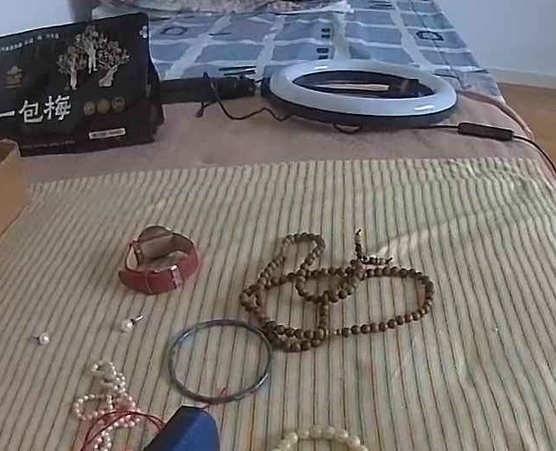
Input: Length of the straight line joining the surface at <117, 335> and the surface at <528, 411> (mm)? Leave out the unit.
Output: 282
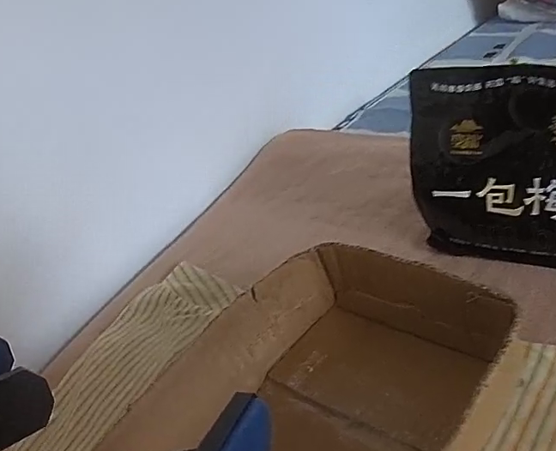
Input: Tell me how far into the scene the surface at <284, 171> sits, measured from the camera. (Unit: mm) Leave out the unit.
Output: 637
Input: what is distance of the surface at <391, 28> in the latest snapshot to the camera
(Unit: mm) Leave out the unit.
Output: 857
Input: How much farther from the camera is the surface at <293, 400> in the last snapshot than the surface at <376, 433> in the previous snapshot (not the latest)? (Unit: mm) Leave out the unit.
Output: 52
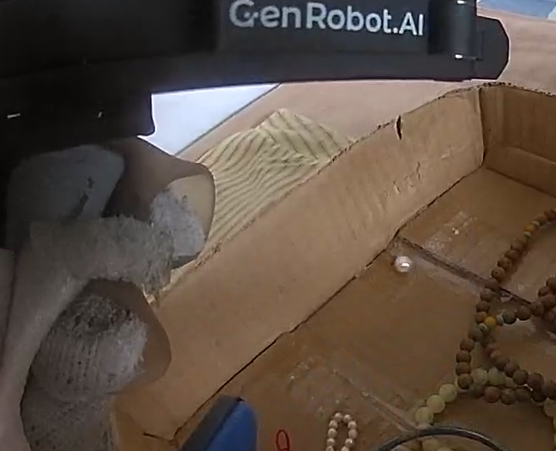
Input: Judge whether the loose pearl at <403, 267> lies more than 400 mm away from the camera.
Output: no
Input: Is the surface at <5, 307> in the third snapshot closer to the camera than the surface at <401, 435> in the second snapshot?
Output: yes
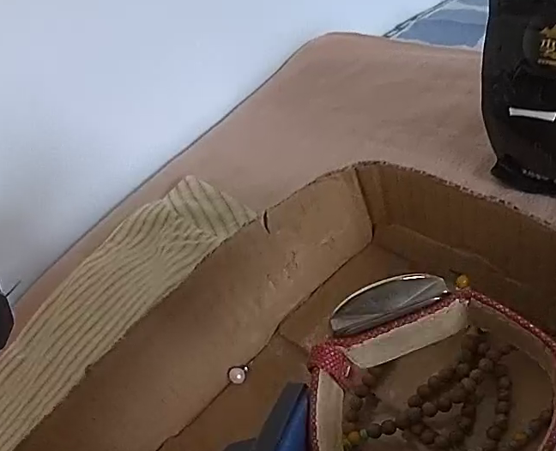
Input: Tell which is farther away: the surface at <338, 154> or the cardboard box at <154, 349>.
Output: surface at <338, 154>
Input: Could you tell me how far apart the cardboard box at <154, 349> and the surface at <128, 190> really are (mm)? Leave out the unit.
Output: 282
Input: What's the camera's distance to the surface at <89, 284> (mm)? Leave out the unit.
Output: 387
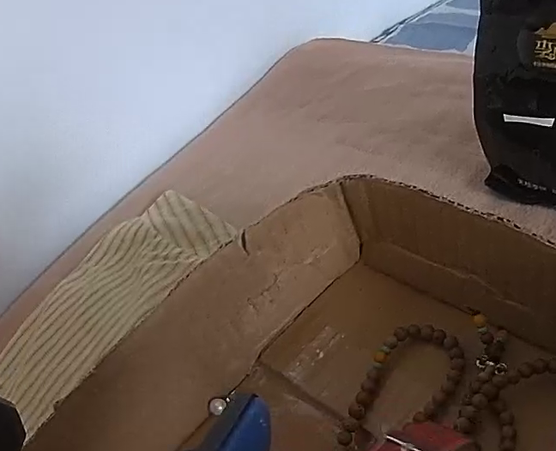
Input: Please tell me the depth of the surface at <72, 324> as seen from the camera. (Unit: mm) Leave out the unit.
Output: 348
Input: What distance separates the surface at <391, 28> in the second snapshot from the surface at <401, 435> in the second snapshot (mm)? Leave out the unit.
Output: 747
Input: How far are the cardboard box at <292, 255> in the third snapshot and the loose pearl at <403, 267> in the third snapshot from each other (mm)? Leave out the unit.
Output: 60
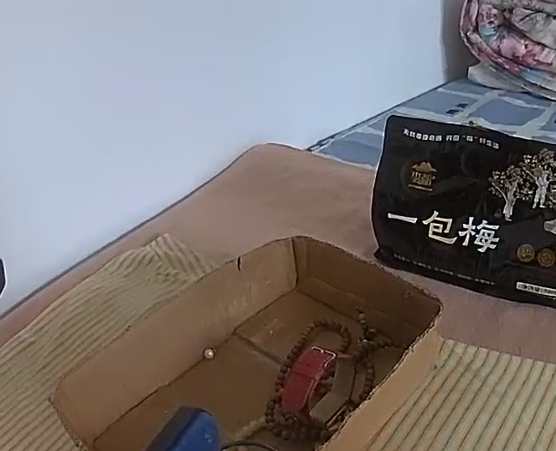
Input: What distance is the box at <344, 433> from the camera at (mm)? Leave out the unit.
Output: 297
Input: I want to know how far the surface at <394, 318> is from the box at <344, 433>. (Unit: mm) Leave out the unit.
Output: 143
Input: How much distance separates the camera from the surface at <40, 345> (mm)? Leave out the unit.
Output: 483
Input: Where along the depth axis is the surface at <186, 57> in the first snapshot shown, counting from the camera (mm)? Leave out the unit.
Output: 954
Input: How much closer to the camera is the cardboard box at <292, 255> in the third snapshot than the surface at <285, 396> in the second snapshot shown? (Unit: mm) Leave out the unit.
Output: 89
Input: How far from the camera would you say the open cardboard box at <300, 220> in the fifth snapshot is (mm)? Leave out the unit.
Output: 261
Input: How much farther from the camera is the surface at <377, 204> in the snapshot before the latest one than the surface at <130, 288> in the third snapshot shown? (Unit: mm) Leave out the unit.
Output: 142
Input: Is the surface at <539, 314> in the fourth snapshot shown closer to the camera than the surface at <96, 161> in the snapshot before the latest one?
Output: yes
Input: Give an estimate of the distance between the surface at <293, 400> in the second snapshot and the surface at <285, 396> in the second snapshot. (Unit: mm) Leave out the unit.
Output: 8
